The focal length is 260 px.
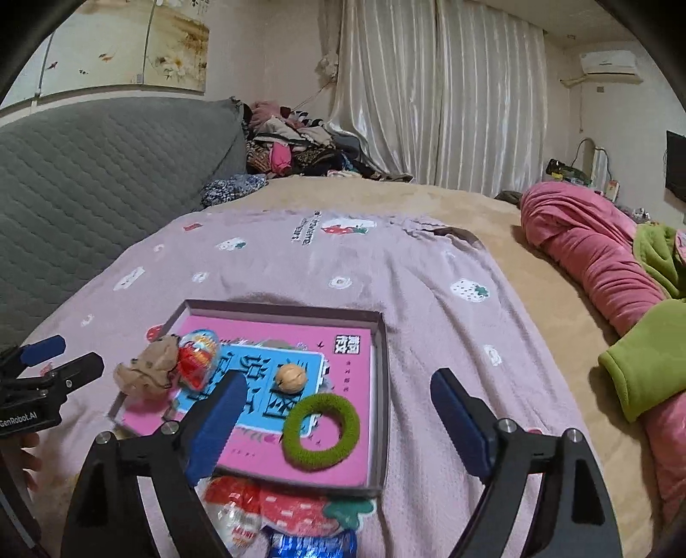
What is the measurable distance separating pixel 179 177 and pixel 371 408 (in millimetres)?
1138

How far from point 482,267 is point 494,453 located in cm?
52.4

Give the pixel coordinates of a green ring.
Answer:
(321,434)

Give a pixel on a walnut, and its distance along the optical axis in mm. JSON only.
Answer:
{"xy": [290, 377], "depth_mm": 263}

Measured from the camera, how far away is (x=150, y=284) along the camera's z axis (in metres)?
0.441

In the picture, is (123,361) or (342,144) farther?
(342,144)

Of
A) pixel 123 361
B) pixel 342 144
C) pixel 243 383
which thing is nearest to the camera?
pixel 243 383

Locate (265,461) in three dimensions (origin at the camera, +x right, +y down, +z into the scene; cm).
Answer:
(-7.0, 15.1, 20.8)

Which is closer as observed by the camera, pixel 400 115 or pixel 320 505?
pixel 320 505

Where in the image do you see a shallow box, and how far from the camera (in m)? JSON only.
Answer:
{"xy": [380, 386], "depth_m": 0.275}

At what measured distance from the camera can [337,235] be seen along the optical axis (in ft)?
2.051

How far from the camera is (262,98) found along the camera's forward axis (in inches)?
76.57

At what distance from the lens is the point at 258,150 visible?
1467 mm

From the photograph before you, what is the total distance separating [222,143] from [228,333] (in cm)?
129.8

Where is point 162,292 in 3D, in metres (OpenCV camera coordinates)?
(-0.342, -0.015, 0.424)

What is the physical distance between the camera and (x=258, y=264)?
0.495 m

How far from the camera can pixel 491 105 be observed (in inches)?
67.95

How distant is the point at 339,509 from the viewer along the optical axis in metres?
0.174

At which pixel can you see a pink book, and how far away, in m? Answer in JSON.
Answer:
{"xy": [352, 379], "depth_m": 0.292}

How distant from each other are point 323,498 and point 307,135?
2026 millimetres

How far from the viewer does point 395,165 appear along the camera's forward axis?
220.5 centimetres

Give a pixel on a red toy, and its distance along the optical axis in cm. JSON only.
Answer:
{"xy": [198, 361], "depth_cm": 25.9}
